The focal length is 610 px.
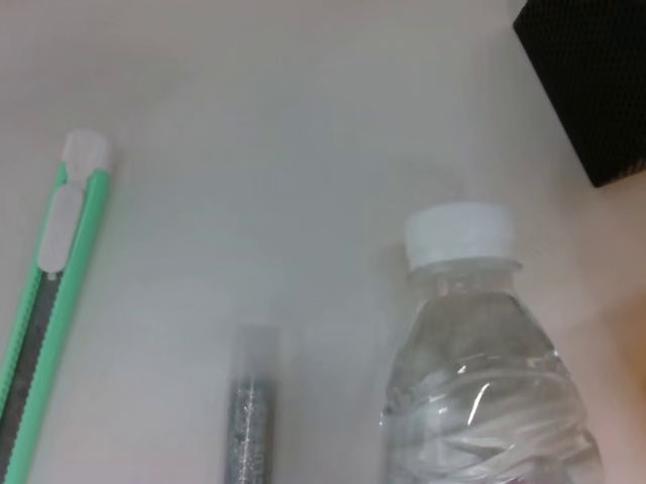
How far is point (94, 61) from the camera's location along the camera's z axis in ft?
0.718

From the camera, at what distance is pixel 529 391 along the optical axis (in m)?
0.187

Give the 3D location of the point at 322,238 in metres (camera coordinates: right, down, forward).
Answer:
(-0.003, -0.002, 0.210)

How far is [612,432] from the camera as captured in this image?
0.202 meters

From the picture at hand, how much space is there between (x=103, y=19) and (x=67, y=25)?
0.042 feet

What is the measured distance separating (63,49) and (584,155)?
18.9 cm

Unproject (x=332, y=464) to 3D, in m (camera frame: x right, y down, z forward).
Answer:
(0.001, 0.069, 0.193)

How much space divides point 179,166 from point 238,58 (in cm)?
4.6

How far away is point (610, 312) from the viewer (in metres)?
0.211

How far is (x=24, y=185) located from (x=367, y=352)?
0.127 metres

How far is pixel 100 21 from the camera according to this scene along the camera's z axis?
223 mm

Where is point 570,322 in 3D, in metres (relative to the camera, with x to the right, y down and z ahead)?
(0.082, 0.027, 0.209)

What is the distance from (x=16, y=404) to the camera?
0.615 ft

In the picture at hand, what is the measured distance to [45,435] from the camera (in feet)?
0.618

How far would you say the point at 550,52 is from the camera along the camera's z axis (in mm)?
216

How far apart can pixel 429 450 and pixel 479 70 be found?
137mm

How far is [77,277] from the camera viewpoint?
0.642 feet

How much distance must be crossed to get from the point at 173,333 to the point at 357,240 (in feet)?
0.225
